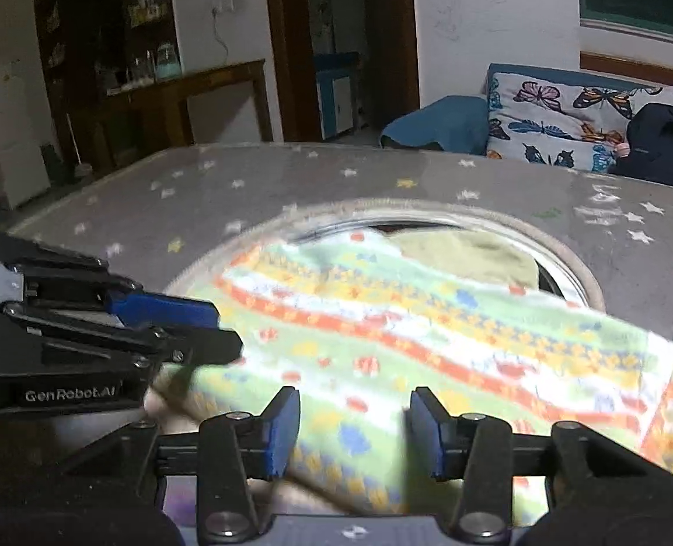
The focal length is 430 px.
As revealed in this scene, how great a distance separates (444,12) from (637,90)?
94.6 cm

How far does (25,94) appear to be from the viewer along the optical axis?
9.848 feet

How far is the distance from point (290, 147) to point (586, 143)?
1.270 m

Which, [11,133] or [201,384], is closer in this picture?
[201,384]

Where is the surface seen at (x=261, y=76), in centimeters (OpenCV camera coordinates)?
(-45.9, -119.1, 242.2)

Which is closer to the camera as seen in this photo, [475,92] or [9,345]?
[9,345]

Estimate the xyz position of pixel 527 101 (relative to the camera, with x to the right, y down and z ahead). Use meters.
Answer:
(0.753, -0.695, 1.525)

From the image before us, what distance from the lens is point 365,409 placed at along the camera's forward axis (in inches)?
6.83

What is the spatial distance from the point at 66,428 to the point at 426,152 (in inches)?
20.36

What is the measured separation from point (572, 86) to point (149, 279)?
170.6 centimetres

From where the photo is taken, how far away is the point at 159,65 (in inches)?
96.41

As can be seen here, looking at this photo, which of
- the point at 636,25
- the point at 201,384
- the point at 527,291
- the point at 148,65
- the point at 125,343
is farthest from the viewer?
the point at 148,65

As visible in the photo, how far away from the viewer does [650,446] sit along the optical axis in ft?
0.457

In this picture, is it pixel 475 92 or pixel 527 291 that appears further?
pixel 475 92

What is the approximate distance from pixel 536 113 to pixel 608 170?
0.376m

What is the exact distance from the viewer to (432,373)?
0.639ft

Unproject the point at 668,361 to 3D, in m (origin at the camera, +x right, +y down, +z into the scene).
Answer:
(0.170, 0.044, 0.173)

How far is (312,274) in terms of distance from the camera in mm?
287

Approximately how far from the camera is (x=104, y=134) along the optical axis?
2.301 metres

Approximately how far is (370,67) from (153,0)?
2.027 metres

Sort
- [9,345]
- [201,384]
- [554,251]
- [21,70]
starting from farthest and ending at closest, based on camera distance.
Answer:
[21,70], [554,251], [201,384], [9,345]

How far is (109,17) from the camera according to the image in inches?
110.88

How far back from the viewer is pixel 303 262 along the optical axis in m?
0.296
